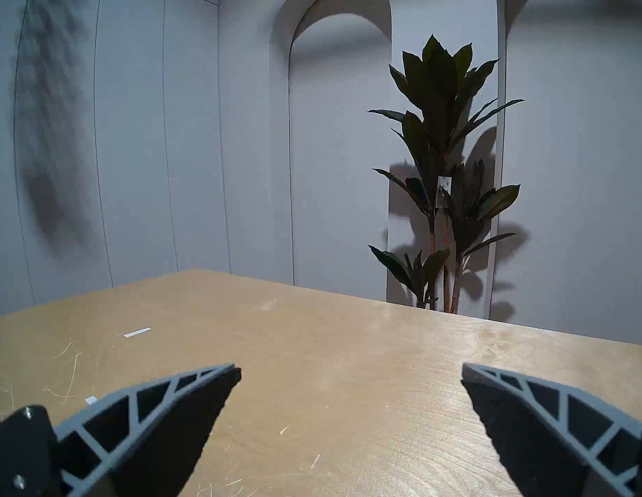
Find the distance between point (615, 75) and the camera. about 1.14 m
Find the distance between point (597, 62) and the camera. about 1.18 m
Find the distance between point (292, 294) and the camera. about 0.74 m
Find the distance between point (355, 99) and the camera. about 1.90 m
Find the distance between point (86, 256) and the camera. about 1.66 m
